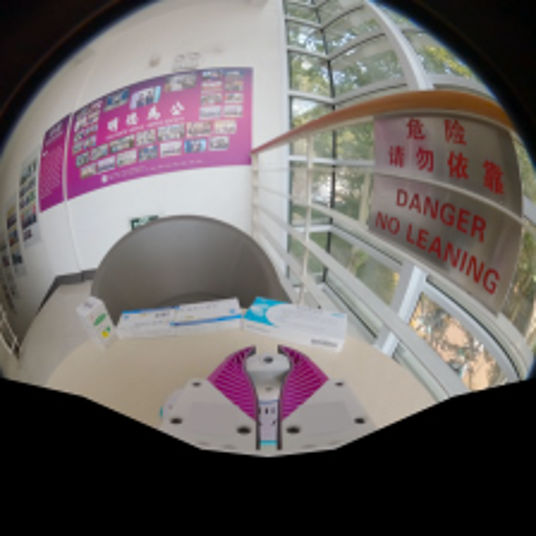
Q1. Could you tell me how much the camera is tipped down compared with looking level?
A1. 26 deg

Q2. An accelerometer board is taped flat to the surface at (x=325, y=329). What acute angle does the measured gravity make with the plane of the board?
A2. 86 deg

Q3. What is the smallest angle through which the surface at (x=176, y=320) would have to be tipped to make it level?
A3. 2 deg

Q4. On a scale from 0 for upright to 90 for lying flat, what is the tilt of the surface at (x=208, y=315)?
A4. 89 deg

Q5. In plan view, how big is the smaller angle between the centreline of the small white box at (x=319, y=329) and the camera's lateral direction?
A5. 20 deg

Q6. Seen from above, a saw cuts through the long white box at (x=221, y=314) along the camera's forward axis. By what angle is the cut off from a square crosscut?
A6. 15 deg

